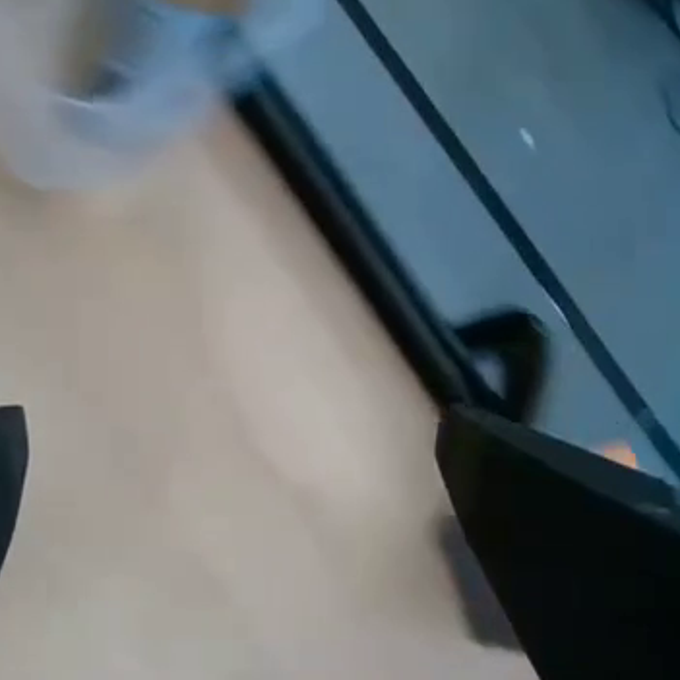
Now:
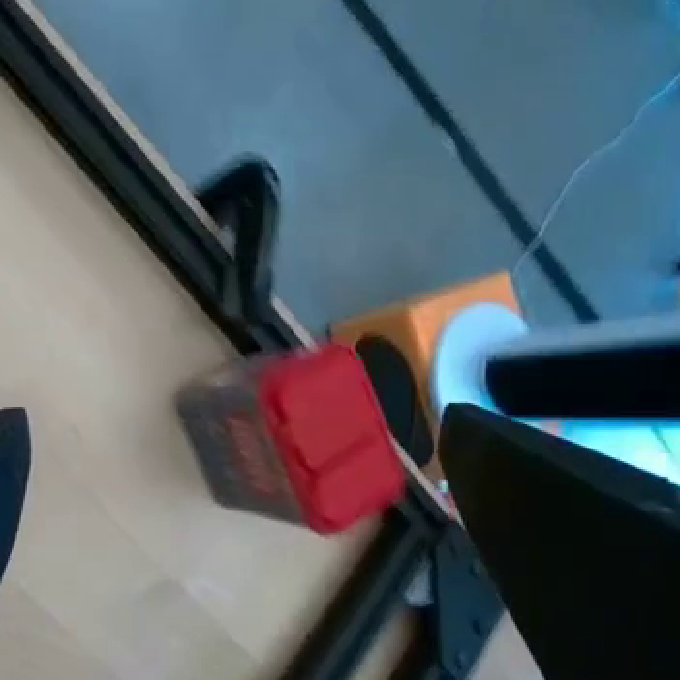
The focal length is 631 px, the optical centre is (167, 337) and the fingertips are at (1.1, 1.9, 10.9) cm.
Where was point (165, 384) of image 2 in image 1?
[426, 507]
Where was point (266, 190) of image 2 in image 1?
[536, 339]
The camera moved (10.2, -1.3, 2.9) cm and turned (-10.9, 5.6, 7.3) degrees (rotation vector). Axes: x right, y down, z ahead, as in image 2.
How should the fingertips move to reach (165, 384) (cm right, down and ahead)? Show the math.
In image 1: (426, 507)
Lens distortion: small
Without the rotation = (426, 507) rotated by (10.9, -5.6, -7.3) degrees = (361, 352)
Disparity in x = 361 - 165 = 196 px
Pixels from centre = 361 - 167 = 194 px
Depth = (focal length * move right - pixels from centre * move ahead) / disparity = (631 * 10.2 - 194 * 2.9) / 196 = (6436.2 - 562.6) / 196 = 5873.6 / 196 = 30.0 cm
Right of the camera = (x - centre x) * depth / focal length = (165 - 167) * 30.0 / 631 = -0.1 cm
Down from the camera = (y - centre y) * depth / focal length = (384 - 337) * 30.0 / 631 = 2.2 cm
From the fingertips = (right, down, depth) - fingertips = (-0.1, 2.2, 30.0) - (1.1, 1.9, 10.9) = (-1.2, 0.3, 19.1) cm
Is that point where the fingertips would close? no
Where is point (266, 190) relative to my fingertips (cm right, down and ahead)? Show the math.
In image 1: (536, 339)
Lens distortion: small
Without the rotation = (536, 339) rotated by (10.9, -5.6, -7.3) degrees = (455, 178)
Disparity in x = 455 - 266 = 189 px
Pixels from centre = 455 - 167 = 288 px
Depth = (focal length * move right - pixels from centre * move ahead) / disparity = (631 * 10.2 - 288 * 2.9) / 189 = (6436.2 - 835.2) / 189 = 5601 / 189 = 29.6 cm
Right of the camera = (x - centre x) * depth / focal length = (266 - 167) * 29.6 / 631 = 4.6 cm
Down from the camera = (y - centre y) * depth / focal length = (190 - 337) * 29.6 / 631 = -6.9 cm
From the fingertips = (right, down, depth) - fingertips = (4.6, -6.9, 29.6) - (1.1, 1.9, 10.9) = (3.5, -8.8, 18.7) cm
Is that point where the fingertips would close? no
